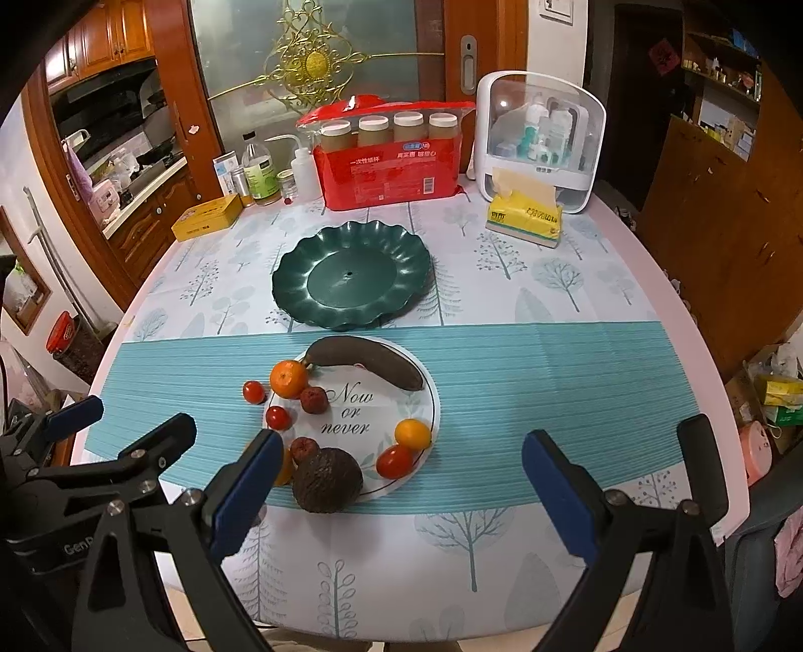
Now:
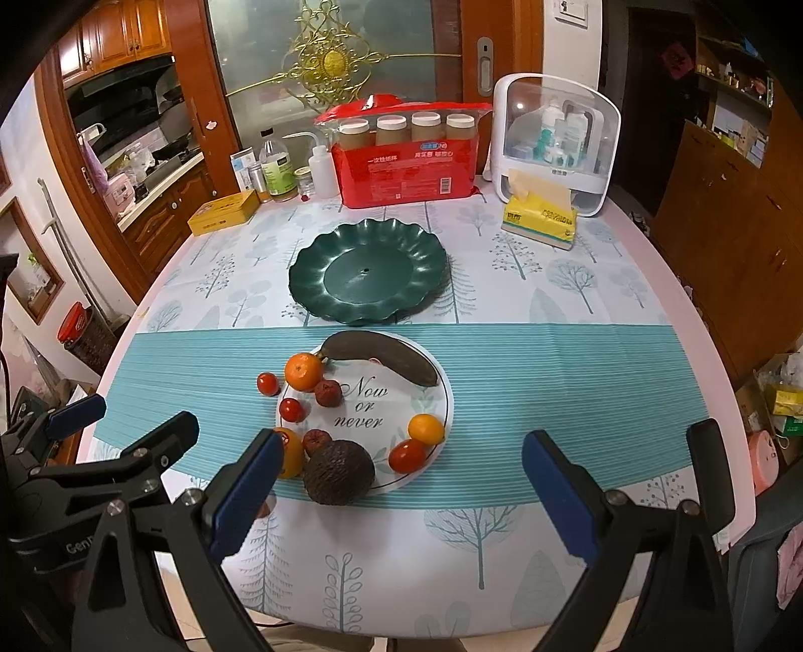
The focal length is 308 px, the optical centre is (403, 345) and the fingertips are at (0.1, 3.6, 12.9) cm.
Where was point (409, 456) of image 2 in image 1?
[397, 461]
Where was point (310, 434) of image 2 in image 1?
[298, 442]
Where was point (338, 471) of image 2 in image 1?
[326, 480]
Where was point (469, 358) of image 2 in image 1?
[455, 360]
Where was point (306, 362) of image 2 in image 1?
[291, 369]
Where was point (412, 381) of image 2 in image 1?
[398, 386]
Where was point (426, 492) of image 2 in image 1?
[416, 497]
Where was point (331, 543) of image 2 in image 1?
[323, 550]
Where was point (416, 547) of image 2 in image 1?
[407, 552]
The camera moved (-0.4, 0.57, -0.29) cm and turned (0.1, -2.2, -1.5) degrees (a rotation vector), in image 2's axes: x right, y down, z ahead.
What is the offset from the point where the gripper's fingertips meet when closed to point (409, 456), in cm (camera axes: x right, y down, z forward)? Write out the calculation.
Same point in image 1: (397, 461)
Lens distortion: small
Without the rotation = (397, 461) rotated by (-0.1, 2.2, 1.5) degrees = (406, 462)
Disparity in y = 462 − 456 = 6 px, too small to triangulate
Depth by eye ≈ 27.3 cm
Right of the camera ≈ 0.6 cm
Down from the camera ≈ 10.3 cm
From the fingertips = (right, down, depth) − fingertips = (0.6, 10.3, 27.3) − (0.1, 3.6, 12.9) = (0.5, 6.7, 14.4) cm
Between the fingers? no
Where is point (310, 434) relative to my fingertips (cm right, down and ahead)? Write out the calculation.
Same point in image 1: (298, 442)
Lens distortion: small
Without the rotation = (298, 442) rotated by (-0.1, 2.2, 1.5) degrees = (309, 439)
Disparity in y = 439 − 434 = 5 px, too small to triangulate
Depth by eye ≈ 29.4 cm
Right of the camera ≈ -9.4 cm
Down from the camera ≈ 9.1 cm
From the fingertips = (right, down, depth) − fingertips = (-9.4, 9.1, 29.4) − (0.1, 3.6, 12.9) = (-9.5, 5.5, 16.5) cm
Between the fingers? no
